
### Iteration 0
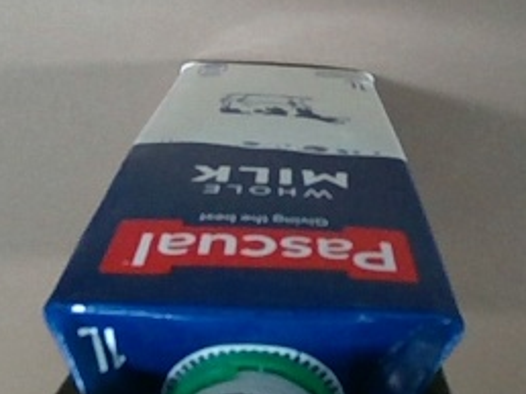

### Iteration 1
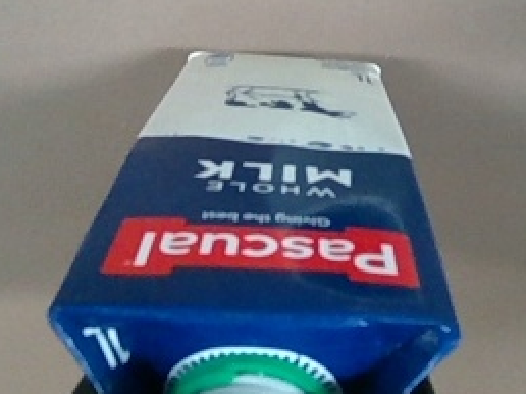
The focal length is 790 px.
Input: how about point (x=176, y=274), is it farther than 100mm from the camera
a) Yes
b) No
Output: a
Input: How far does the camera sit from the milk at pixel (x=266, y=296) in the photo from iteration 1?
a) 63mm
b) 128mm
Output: b
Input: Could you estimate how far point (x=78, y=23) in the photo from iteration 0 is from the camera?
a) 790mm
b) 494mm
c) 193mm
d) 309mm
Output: d
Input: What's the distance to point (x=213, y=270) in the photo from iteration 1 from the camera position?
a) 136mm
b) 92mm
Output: a
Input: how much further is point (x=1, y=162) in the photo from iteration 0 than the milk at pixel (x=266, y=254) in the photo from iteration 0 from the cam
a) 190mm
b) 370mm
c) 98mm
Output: a
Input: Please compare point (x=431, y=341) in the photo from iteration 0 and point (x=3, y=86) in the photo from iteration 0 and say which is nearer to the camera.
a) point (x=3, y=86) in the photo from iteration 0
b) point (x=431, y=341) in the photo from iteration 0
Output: b
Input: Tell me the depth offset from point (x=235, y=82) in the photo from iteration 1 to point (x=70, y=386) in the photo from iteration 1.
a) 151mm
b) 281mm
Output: a
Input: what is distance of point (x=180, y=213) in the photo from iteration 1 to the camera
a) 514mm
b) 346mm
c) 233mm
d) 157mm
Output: d
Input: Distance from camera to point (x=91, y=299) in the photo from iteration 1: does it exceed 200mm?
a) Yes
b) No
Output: b
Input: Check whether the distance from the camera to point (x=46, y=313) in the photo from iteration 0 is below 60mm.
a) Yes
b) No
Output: b
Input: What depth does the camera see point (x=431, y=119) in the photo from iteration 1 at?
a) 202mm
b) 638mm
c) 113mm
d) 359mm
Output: d
